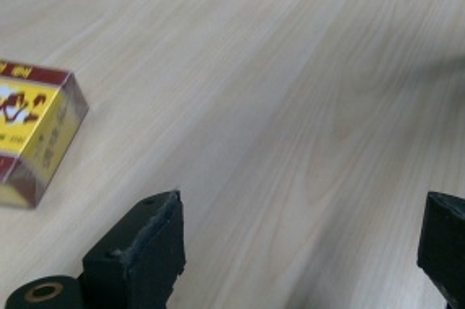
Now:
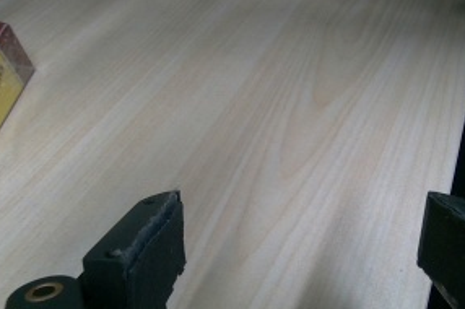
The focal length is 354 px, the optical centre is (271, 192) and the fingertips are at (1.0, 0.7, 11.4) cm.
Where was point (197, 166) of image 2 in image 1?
[232, 192]
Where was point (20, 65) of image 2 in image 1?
[78, 106]
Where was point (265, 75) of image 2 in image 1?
[290, 110]
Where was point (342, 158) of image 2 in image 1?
[362, 184]
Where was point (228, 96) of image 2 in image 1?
[257, 129]
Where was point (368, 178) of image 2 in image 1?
[386, 202]
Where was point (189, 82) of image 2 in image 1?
[222, 117]
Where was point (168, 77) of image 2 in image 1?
[203, 112]
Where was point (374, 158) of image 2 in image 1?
[391, 185]
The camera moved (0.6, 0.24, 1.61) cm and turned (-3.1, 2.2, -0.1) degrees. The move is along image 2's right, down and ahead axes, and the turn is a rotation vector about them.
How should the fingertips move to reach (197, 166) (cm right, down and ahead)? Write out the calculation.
Same point in image 1: (232, 192)
Lens distortion: small
Corrected for the turn = (232, 192) rotated by (3.1, -2.2, 0.1) degrees = (218, 173)
Parallax in x = 218 - 197 = 21 px
Pixels from centre = 218 - 271 = -53 px
Depth = (focal length × move right - pixels from centre × move ahead) / parallax = (354 × 0.6 - (-53) × 1.61) / 21 = (212.4 - (-85.33)) / 21 = 297.73 / 21 = 14.2 cm
Right of the camera = (x - centre x) × depth / focal length = (197 - 271) × 14.2 / 354 = -3.0 cm
Down from the camera = (y - centre y) × depth / focal length = (166 - 192) × 14.2 / 354 = -1.0 cm
From the fingertips = (right, down, depth) - fingertips = (-3.0, -1.0, 14.2) - (1.0, 0.7, 11.4) = (-4.0, -1.7, 2.8) cm
If I closed now, would that point be between the fingertips? no
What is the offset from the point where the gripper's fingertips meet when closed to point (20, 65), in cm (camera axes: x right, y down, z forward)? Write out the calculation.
Same point in image 1: (78, 106)
Lens distortion: small
Corrected for the turn = (78, 106) rotated by (3.1, -2.2, 0.1) degrees = (57, 83)
Parallax in x = 57 - 20 = 37 px
Pixels from centre = 57 - 271 = -214 px
Depth = (focal length × move right - pixels from centre × move ahead) / parallax = (354 × 0.6 - (-214) × 1.61) / 37 = (212.4 - (-344.54)) / 37 = 556.94 / 37 = 15.1 cm
Right of the camera ≈ -10.9 cm
Down from the camera ≈ -5.5 cm
From the fingertips = (right, down, depth) - fingertips = (-10.9, -5.5, 15.1) - (1.0, 0.7, 11.4) = (-11.9, -6.2, 3.7) cm
If I closed now, would that point be between the fingertips? no
